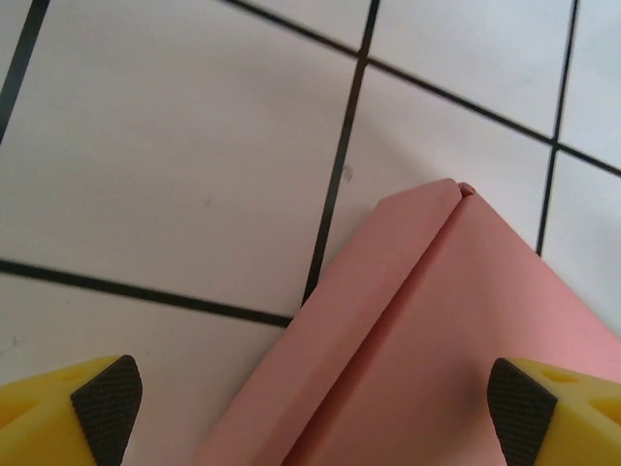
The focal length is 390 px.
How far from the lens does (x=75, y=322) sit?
10.9 centimetres

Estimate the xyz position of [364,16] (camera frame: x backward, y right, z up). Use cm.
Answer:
(-14.4, 2.1, 8.3)

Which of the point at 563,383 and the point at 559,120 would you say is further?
the point at 559,120

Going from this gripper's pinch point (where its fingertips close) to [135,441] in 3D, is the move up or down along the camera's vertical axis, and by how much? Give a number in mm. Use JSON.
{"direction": "down", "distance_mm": 27}

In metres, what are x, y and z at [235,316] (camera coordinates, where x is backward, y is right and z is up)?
(-0.124, -0.024, -0.026)

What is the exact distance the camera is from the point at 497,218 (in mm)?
103

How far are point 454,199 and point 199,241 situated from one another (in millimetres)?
76

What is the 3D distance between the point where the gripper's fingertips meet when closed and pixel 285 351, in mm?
22

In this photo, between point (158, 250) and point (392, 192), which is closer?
point (158, 250)

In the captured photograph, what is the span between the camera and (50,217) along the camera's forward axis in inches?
4.25

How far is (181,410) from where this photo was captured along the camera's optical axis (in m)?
0.117

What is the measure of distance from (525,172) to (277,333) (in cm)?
12.7

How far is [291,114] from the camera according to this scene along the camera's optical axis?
13.3cm

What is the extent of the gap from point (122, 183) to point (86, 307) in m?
0.037

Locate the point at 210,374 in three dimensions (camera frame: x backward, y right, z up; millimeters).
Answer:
(-120, -31, -44)

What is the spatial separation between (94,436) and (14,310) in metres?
0.051

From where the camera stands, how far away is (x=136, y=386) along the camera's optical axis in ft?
0.303

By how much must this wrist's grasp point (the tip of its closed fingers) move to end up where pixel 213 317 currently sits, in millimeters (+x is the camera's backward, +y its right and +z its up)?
(-28, -31, 8)

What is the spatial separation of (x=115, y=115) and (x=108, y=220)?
0.032 m

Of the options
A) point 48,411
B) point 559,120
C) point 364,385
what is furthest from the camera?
point 559,120

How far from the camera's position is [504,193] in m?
0.162

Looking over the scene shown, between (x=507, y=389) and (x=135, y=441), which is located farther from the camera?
(x=135, y=441)

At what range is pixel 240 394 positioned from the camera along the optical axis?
0.396 feet

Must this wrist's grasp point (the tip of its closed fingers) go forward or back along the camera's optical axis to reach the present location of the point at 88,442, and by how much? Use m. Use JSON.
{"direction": "back", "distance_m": 0.019}

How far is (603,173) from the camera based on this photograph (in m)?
0.182

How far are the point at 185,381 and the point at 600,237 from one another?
191 millimetres

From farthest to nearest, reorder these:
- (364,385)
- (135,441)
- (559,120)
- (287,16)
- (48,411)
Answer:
(559,120) > (287,16) > (135,441) > (364,385) > (48,411)
